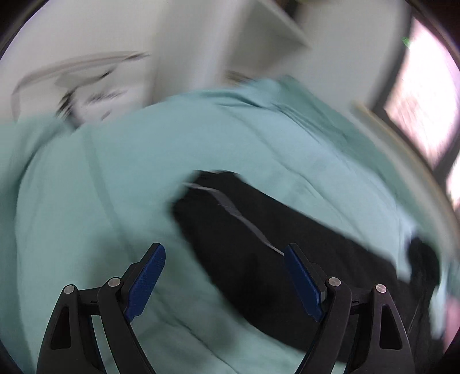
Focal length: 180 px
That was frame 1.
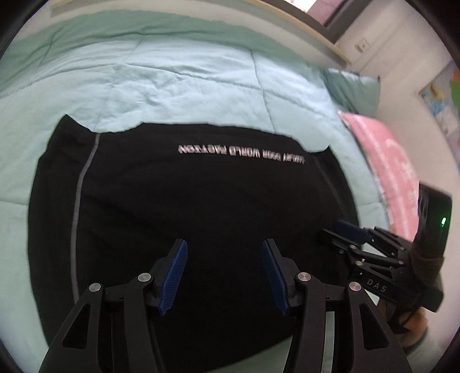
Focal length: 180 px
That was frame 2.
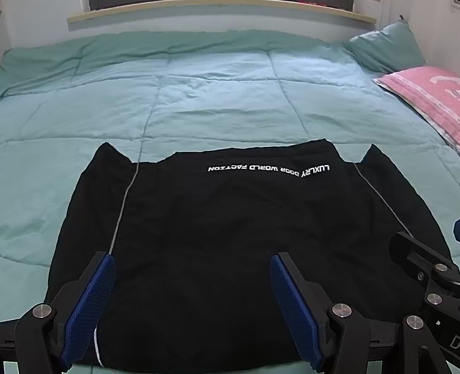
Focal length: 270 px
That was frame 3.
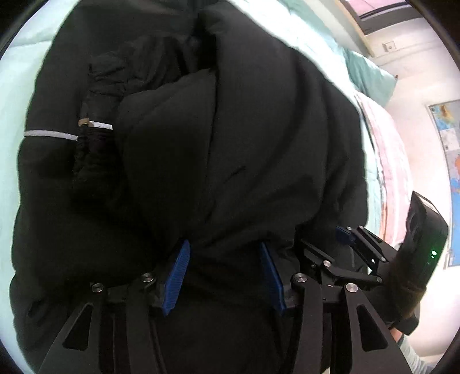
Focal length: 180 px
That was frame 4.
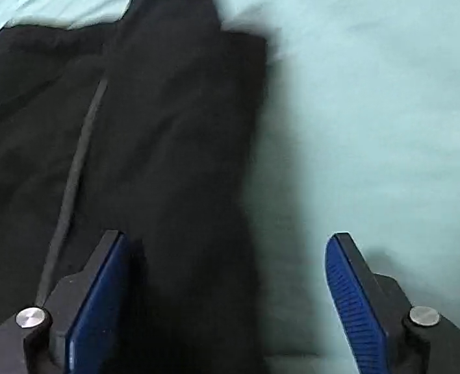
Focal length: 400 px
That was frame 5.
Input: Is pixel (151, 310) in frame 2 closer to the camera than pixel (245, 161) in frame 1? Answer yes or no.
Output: Yes.
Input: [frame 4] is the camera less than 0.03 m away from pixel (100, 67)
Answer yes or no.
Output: No.
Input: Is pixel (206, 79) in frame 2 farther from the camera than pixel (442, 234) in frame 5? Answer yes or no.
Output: Yes.
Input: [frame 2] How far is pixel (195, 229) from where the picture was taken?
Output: Approximately 0.173 m.
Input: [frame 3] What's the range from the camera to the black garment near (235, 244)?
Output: Approximately 0.263 m.
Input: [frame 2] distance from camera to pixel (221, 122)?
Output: Approximately 0.310 m.
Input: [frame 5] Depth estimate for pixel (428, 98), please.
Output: Approximately 0.175 m.
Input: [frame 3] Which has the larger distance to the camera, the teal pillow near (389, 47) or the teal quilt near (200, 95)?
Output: The teal pillow.
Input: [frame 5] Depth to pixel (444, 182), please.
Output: Approximately 0.157 m.
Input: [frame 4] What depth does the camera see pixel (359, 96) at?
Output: Approximately 0.512 m.
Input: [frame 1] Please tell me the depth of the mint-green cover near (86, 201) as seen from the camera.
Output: Approximately 0.145 m.
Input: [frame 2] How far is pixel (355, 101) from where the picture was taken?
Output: Approximately 0.577 m.
